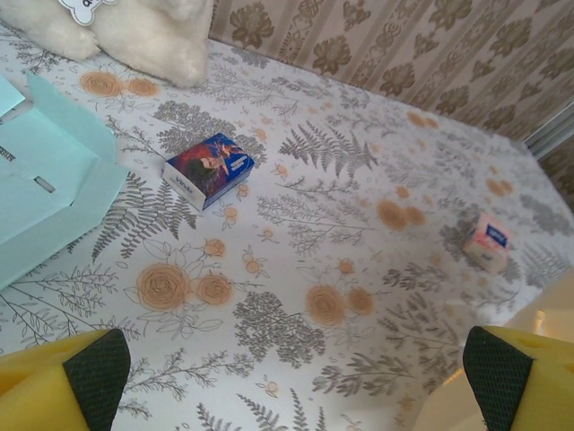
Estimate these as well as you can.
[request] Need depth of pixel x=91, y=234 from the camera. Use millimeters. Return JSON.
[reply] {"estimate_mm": 278}
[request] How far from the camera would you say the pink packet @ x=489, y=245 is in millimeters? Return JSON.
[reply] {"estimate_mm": 450}
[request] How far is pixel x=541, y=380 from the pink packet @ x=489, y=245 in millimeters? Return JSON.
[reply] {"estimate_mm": 437}
